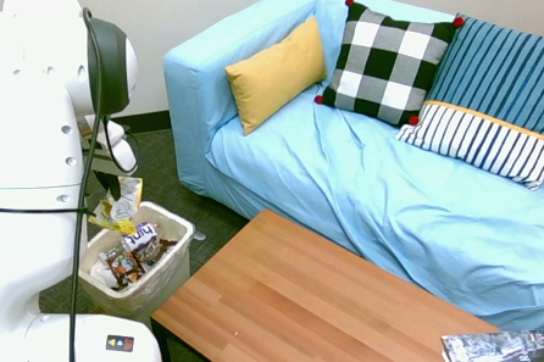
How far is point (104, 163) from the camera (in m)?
1.044
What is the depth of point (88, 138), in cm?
97.5
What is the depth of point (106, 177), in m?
1.094
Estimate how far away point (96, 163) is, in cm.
106.1
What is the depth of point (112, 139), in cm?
97.7
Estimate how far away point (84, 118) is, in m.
0.868
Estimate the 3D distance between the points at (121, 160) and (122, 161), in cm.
0.4
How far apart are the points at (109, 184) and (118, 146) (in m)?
0.146
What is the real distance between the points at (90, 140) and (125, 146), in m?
0.070
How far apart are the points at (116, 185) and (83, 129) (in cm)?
25.8
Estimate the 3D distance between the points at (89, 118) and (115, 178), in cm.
25.3
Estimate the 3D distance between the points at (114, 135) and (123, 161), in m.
0.057
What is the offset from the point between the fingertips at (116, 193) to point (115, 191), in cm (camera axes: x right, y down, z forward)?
0.1, -0.1, -1.7
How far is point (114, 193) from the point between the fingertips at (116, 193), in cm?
1.9
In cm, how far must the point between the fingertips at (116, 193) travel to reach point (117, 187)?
2.1
